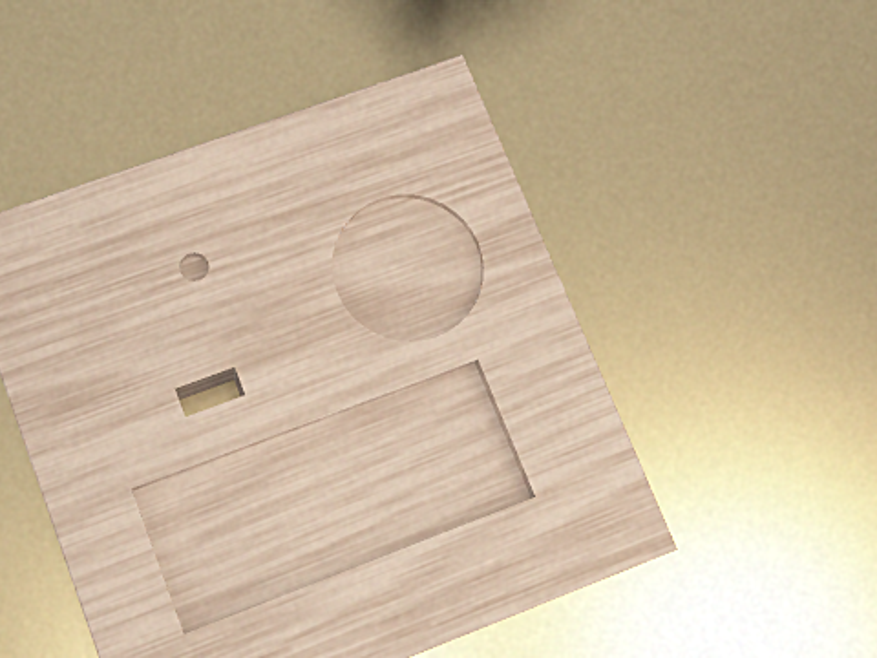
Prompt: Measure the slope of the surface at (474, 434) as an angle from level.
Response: 0 deg

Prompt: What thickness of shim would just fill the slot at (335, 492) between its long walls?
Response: 42 millimeters

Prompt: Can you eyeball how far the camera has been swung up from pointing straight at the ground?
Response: 16 deg

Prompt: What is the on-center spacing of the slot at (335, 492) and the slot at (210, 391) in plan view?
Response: 45 millimeters

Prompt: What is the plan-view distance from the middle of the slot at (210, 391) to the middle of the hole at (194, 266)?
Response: 37 millimeters

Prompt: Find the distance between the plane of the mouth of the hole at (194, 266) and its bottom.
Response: 4 millimeters

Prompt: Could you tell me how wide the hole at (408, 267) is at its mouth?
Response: 44 millimeters

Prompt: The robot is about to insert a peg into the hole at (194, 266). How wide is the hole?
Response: 8 millimeters

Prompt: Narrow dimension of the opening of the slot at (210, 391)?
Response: 9 millimeters

